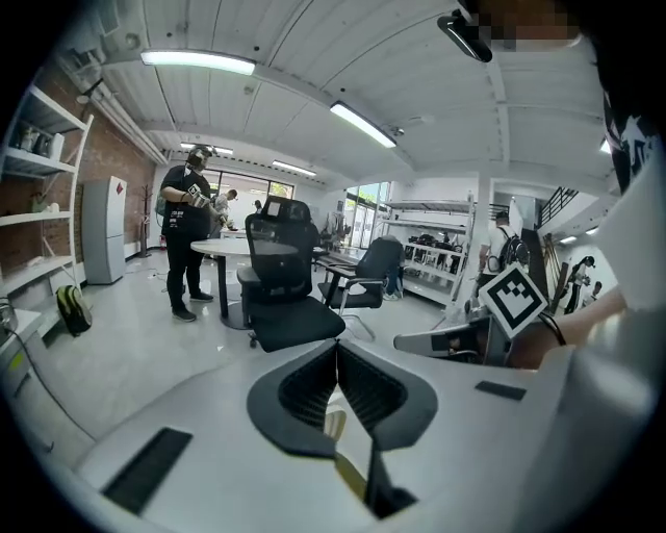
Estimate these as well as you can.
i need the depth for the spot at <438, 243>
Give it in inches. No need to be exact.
Roughly 95 inches.
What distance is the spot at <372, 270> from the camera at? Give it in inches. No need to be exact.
Roughly 55 inches.
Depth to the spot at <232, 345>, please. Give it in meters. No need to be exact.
Roughly 1.04 meters.
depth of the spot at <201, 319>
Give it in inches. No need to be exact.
Roughly 48 inches.
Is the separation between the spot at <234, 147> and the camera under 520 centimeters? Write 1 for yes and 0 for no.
1
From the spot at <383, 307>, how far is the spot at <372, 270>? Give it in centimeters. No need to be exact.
Roughly 105 centimeters.
